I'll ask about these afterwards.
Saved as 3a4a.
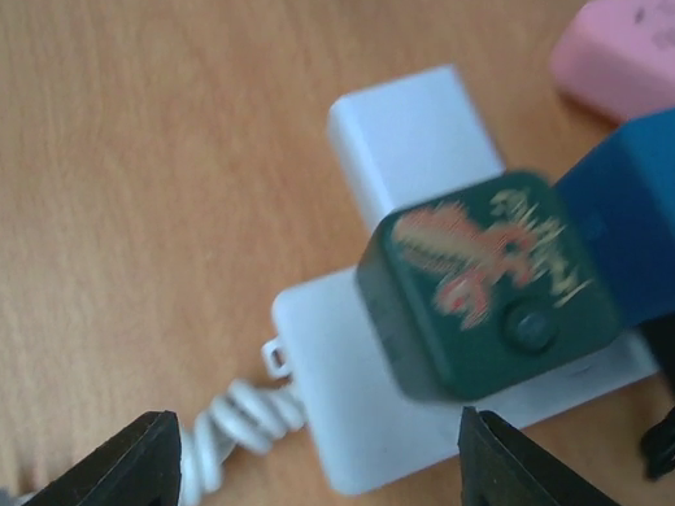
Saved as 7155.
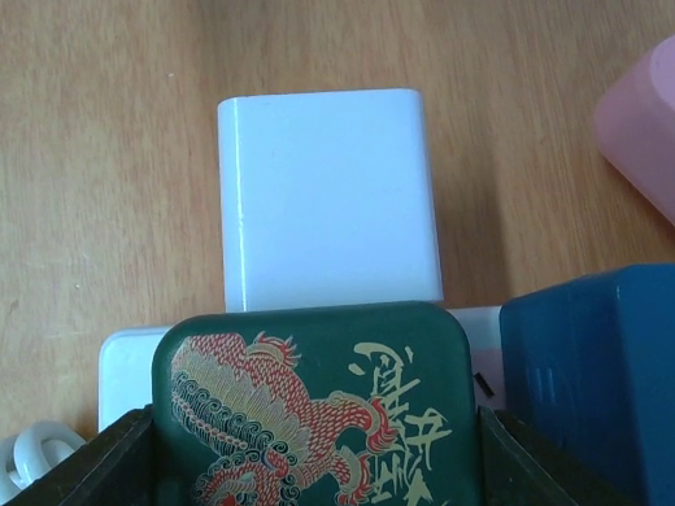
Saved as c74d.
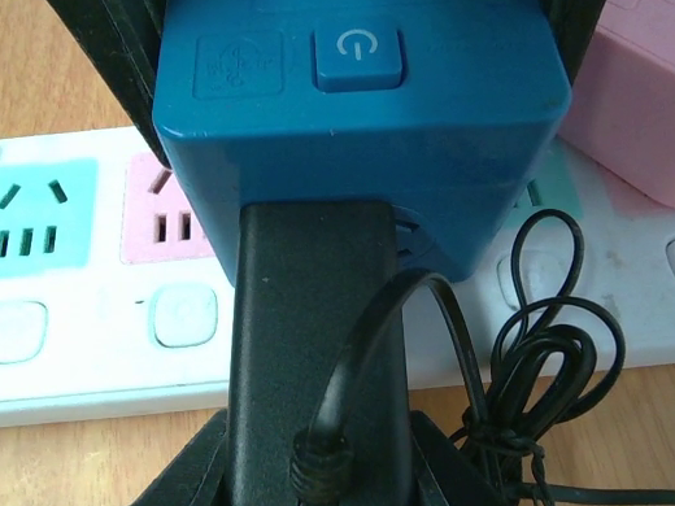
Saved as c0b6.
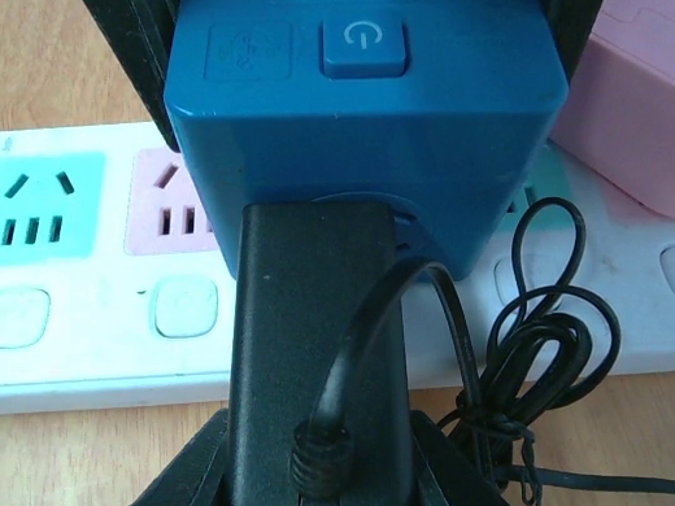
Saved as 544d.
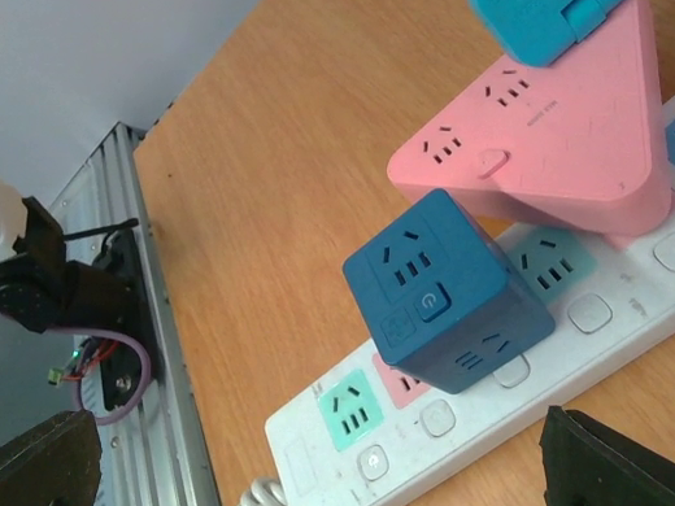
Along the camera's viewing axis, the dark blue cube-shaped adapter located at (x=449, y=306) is eight inches out.
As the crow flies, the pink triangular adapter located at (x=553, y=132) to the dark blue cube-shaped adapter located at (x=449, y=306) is four inches.
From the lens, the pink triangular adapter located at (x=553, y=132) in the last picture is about nine inches away.
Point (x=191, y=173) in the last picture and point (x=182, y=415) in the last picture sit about ten inches from each other.
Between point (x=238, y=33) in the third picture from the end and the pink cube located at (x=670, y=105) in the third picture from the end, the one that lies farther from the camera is the pink cube located at (x=670, y=105) in the third picture from the end.
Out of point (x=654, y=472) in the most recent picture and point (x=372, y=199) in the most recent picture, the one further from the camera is point (x=372, y=199) in the most recent picture.
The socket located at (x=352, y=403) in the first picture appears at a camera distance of seven inches.
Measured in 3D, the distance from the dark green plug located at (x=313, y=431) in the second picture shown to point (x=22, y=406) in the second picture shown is five inches.
